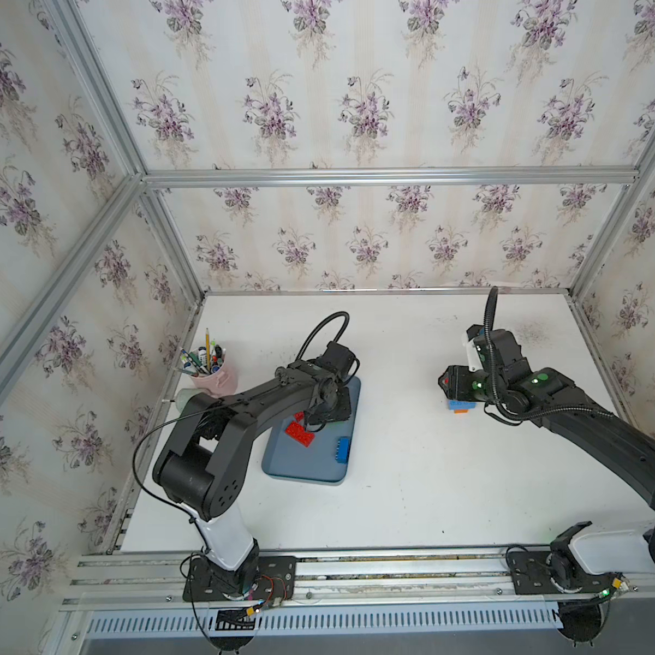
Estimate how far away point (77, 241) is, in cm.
77.2
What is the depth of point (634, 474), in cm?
47.4
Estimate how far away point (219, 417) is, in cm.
51.6
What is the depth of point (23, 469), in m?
0.66
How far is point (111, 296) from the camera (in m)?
0.90
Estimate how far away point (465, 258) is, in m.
1.21
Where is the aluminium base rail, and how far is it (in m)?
(446, 597), 0.734 m
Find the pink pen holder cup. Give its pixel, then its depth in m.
(212, 381), 0.927 m
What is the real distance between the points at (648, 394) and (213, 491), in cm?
100.4
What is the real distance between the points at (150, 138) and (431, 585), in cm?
111.3
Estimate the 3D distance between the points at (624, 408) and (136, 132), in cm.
136.0
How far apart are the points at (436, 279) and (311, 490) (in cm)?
72.4
